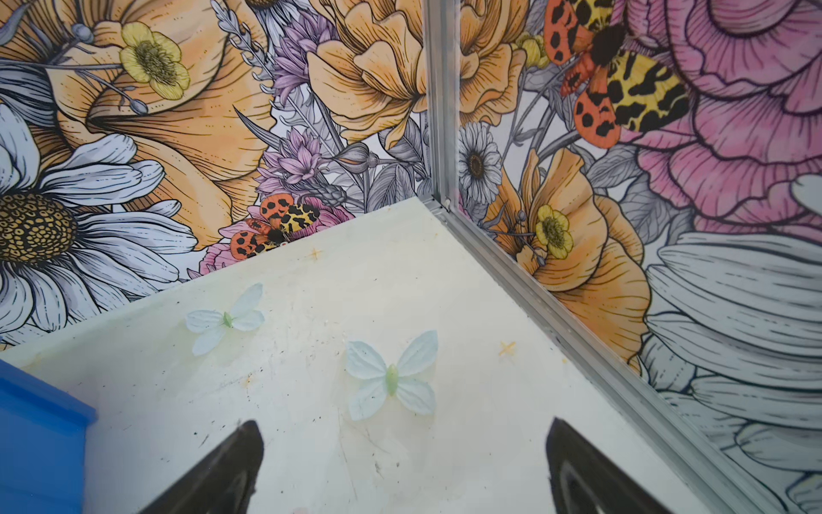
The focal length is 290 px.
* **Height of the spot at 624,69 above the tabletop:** 201 mm.
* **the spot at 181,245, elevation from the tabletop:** 31 mm.
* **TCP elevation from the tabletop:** 175 mm.
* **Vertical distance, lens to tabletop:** 277 mm.
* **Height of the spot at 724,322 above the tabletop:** 70 mm.
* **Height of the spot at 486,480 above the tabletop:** 0 mm.
